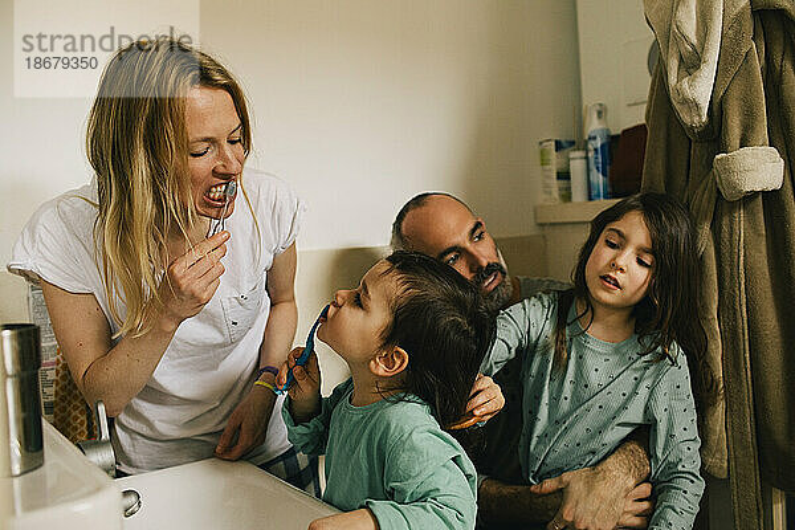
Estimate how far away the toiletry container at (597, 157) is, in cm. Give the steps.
Edges: (597, 103), (597, 200)
Actual size ≈ 19.2 cm
Size in pixels = 200 - 103 = 97 px
Focal length ≈ 730 px
Depth = focal length * actual size / size in pixels = 730 * 19.2 / 97 = 144.5 cm
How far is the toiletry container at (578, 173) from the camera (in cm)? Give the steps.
Edges: (577, 149), (580, 202)
Actual size ≈ 10.5 cm
Size in pixels = sqrt((580 - 577)^2 + (202 - 149)^2) = 53 px
Depth = focal length * actual size / size in pixels = 730 * 10.5 / 53 = 144.6 cm
